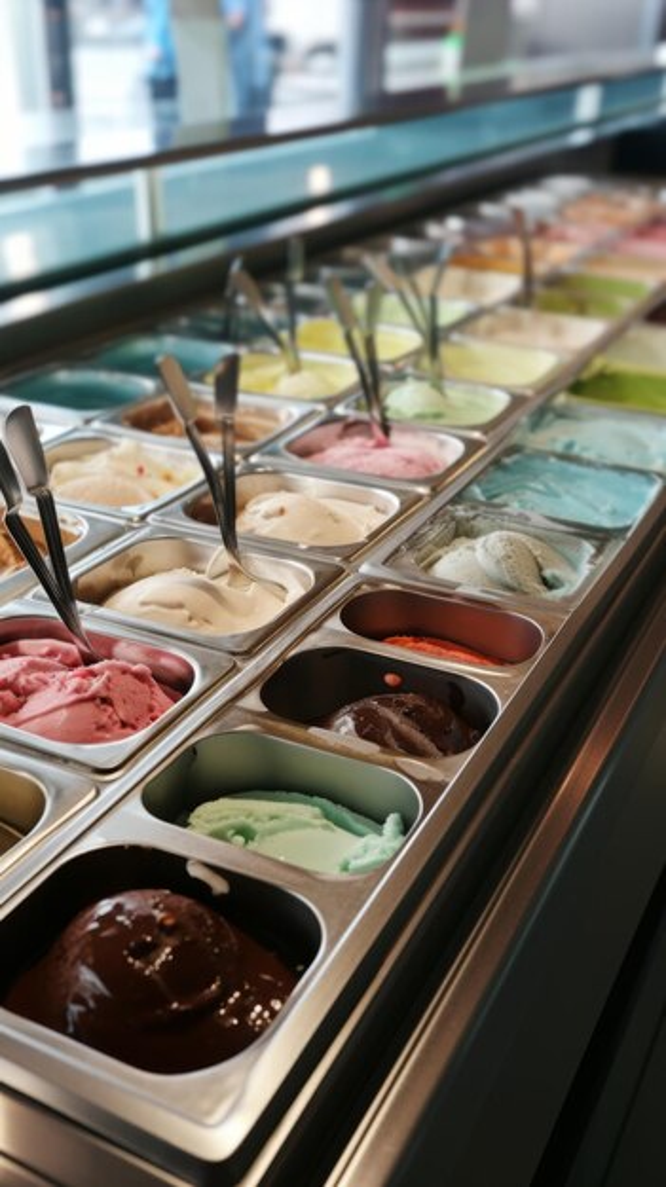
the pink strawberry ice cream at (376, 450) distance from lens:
1.55 meters
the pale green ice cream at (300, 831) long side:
0.13 meters
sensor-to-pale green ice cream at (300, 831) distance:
1.08 meters
